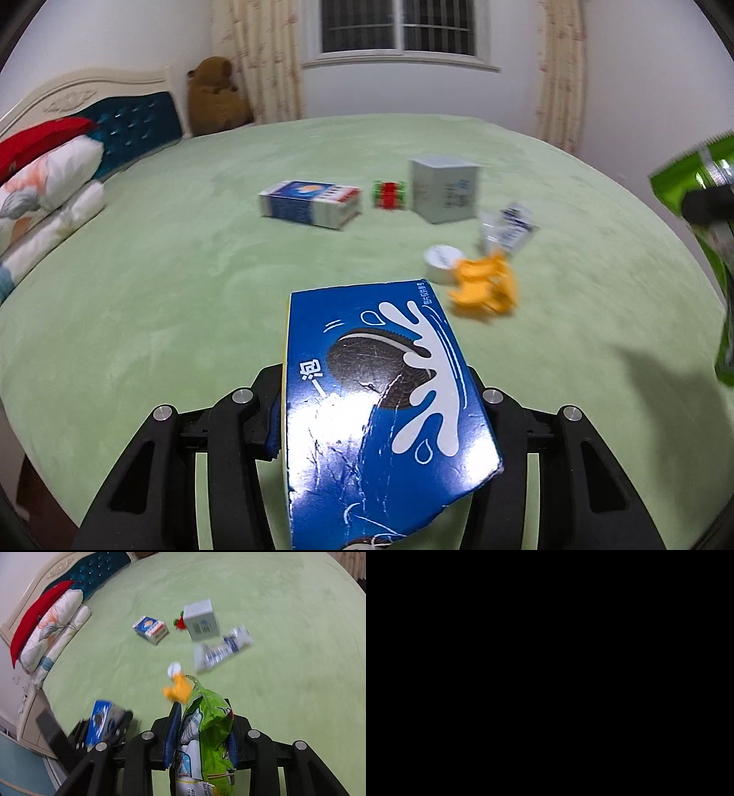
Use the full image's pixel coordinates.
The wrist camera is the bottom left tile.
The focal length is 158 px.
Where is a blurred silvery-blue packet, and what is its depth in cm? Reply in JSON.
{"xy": [223, 650], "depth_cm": 29.1}
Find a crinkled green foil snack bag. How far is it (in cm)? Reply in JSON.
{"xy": [208, 735], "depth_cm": 8.4}
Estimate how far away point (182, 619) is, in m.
0.382
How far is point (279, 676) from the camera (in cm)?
23.0
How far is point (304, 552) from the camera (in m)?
0.502
